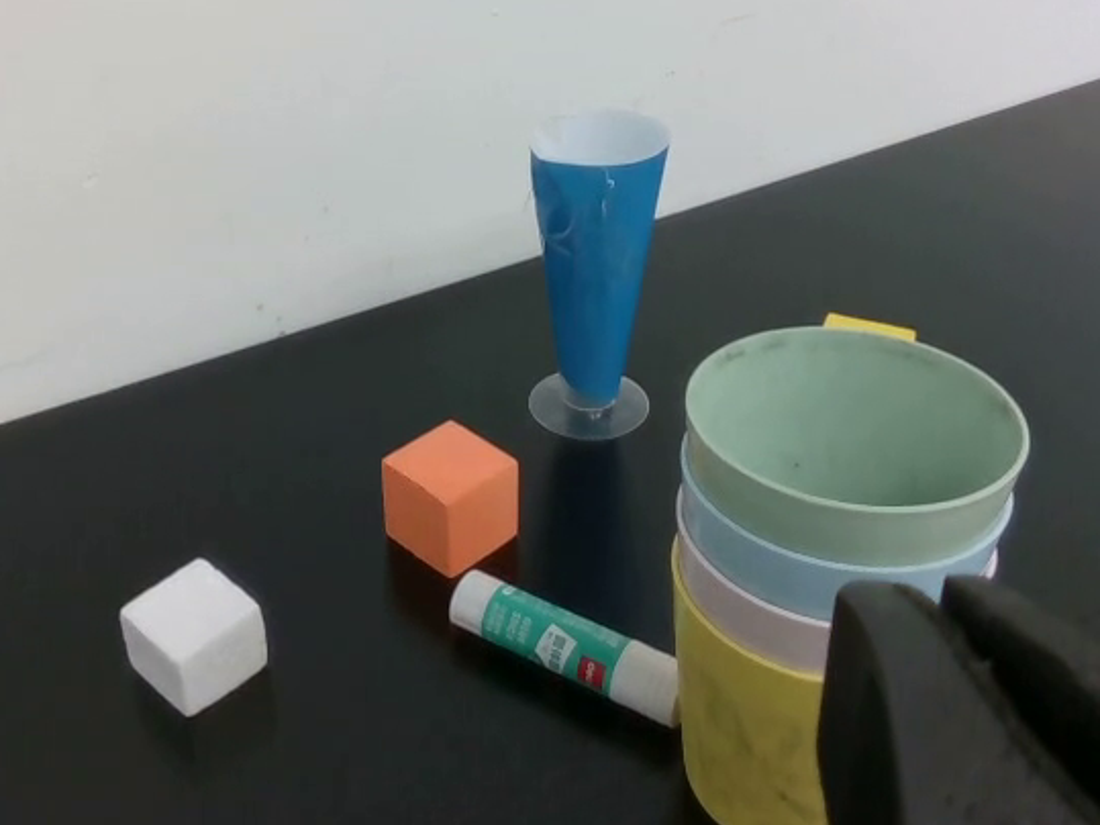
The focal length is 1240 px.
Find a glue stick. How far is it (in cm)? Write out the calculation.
Location: (613, 664)
Edge pixels: (558, 672), (584, 619)
Apparent span = sqrt((584 - 558)^2 + (672 - 619)^2) = 59 px
Real span ≈ 1.9 cm
Depth = focal length * real span / apparent span = 1240 * 1.9 / 59 = 39.9 cm
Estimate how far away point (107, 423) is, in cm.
55.8
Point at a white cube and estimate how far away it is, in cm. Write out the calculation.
Location: (194, 629)
Edge pixels: (141, 674), (250, 598)
Apparent span = sqrt((250 - 141)^2 + (674 - 598)^2) = 133 px
Real span ≈ 4.3 cm
Depth = focal length * real span / apparent span = 1240 * 4.3 / 133 = 40.1 cm
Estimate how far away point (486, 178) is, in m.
0.655
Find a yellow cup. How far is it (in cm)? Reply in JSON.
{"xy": [747, 709], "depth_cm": 32.9}
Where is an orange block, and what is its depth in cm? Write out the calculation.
Location: (450, 484)
Edge pixels: (418, 440), (485, 555)
Apparent span = sqrt((485 - 418)^2 + (555 - 440)^2) = 133 px
Real span ≈ 4.9 cm
Depth = focal length * real span / apparent span = 1240 * 4.9 / 133 = 45.7 cm
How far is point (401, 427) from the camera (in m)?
0.547
